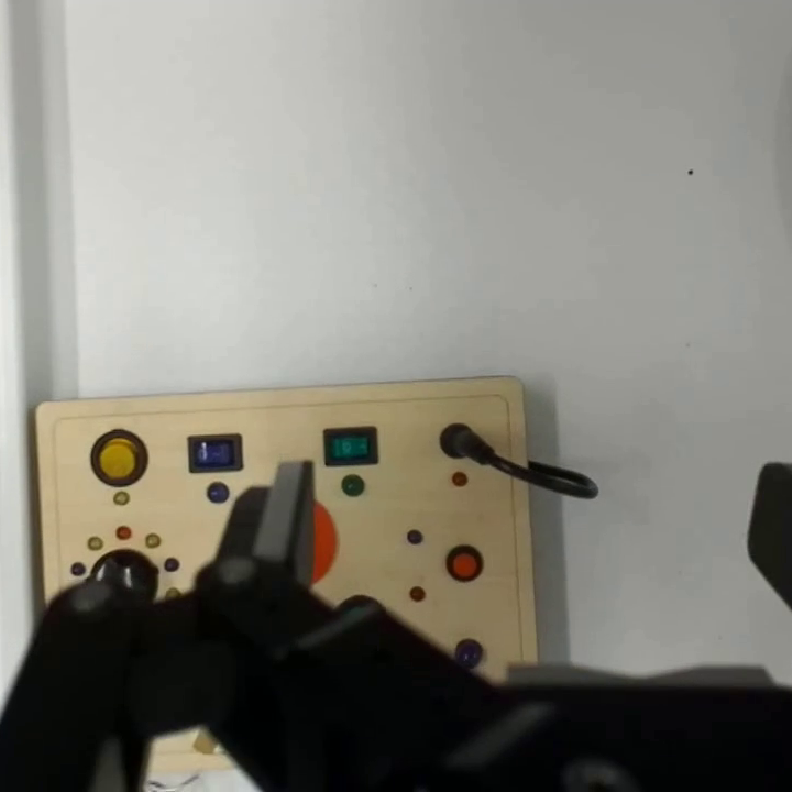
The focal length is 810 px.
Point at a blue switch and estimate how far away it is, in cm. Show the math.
Pixel: (213, 452)
Endpoints: (189, 455), (241, 451)
Apparent size = √((241 - 189)² + (455 - 451)²) = 52 px
Real size ≈ 2.2 cm
Depth = focal length × real size / apparent size = 810 × 2.2 / 52 = 34.3 cm
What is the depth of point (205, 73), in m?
0.355
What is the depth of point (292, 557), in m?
0.124
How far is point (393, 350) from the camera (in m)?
0.351
